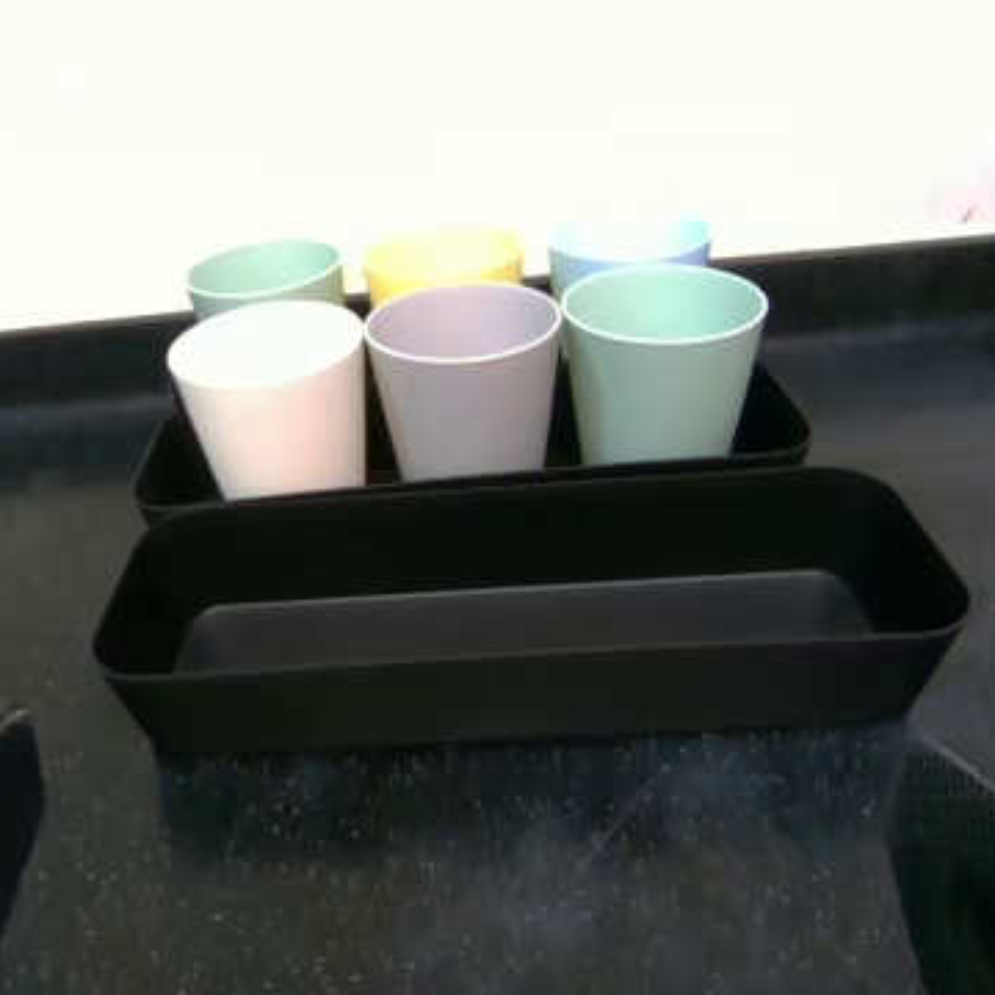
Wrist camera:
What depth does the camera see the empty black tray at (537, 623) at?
It's roughly 328 mm from the lens.
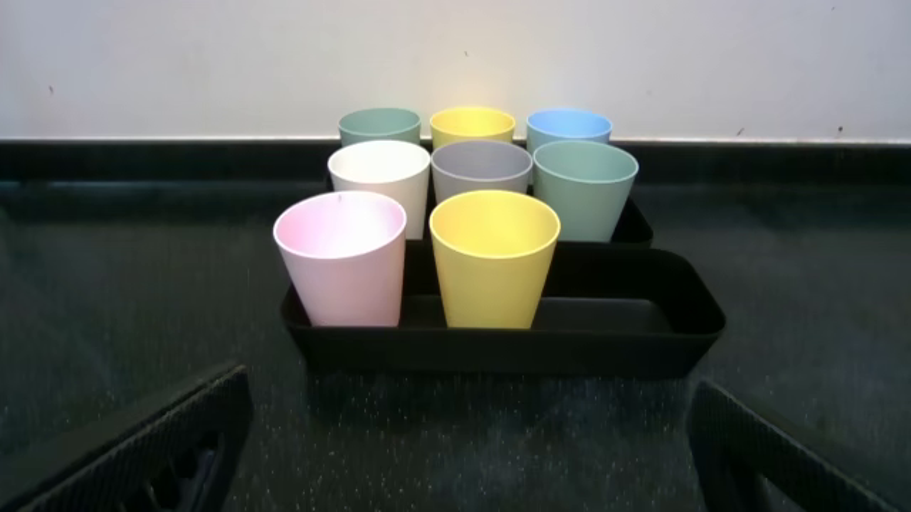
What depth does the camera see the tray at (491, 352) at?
It's roughly 269 mm from the lens.
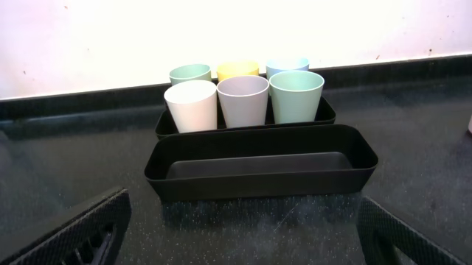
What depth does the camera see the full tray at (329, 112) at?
It's roughly 354 mm from the lens.
